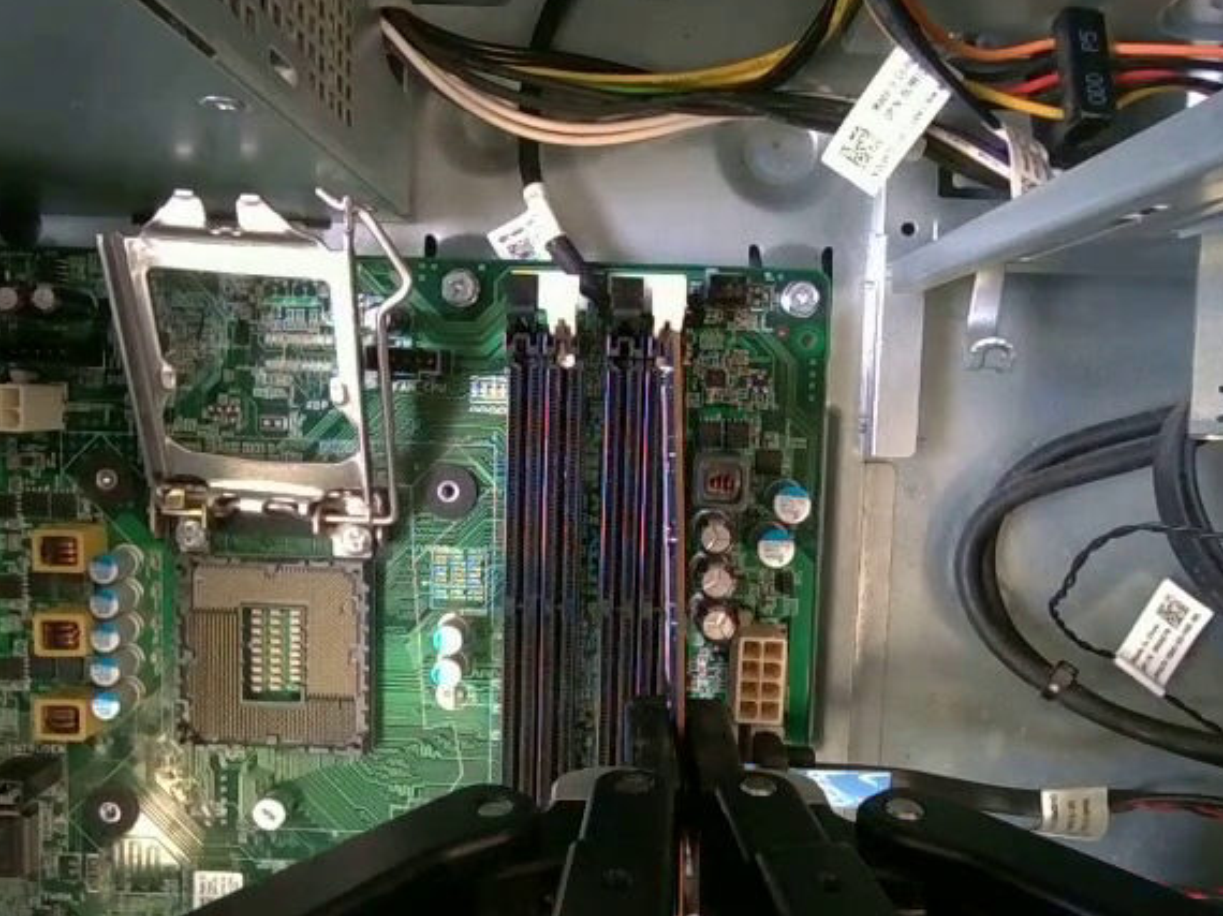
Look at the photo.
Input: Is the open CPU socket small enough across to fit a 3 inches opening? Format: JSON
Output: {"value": true}
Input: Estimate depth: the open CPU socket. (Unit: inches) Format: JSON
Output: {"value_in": 7.3}
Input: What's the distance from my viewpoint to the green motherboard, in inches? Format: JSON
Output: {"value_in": 7.1}
